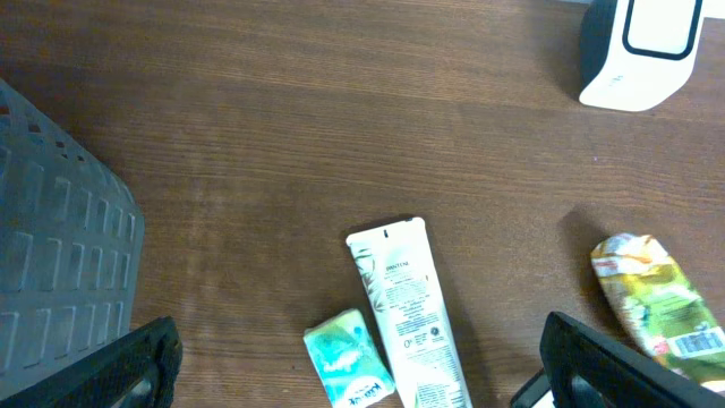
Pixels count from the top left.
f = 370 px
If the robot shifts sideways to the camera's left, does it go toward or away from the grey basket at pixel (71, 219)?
toward
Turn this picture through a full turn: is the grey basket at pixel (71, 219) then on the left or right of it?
left
